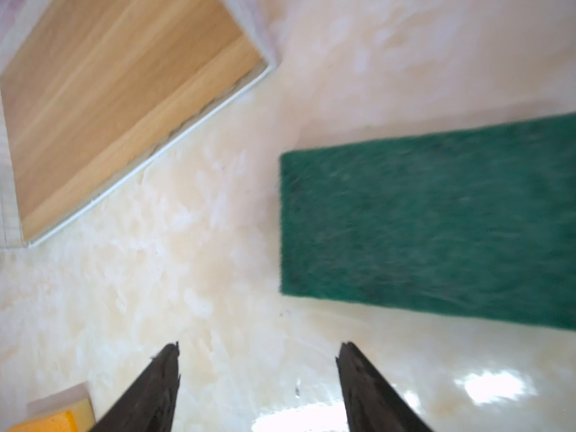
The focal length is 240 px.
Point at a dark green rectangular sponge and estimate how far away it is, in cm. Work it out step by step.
Position in the image: (458, 222)
Edges: (443, 133), (443, 313)
Span in pixels = 313 - 133 = 180 px
Real span ≈ 6.8 cm
Depth = focal length * real span / span in pixels = 240 * 6.8 / 180 = 9.1 cm
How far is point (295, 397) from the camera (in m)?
0.141
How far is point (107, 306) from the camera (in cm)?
21.3
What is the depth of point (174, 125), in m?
0.166
